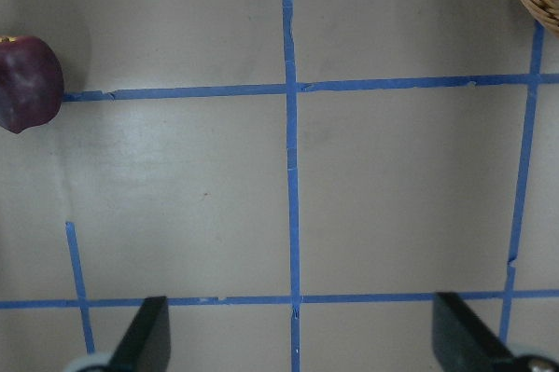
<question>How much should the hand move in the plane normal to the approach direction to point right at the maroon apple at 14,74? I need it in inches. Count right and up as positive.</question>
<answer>(-8.8, 3.8)</answer>
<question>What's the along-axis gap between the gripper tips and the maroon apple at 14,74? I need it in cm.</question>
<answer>21.6</answer>
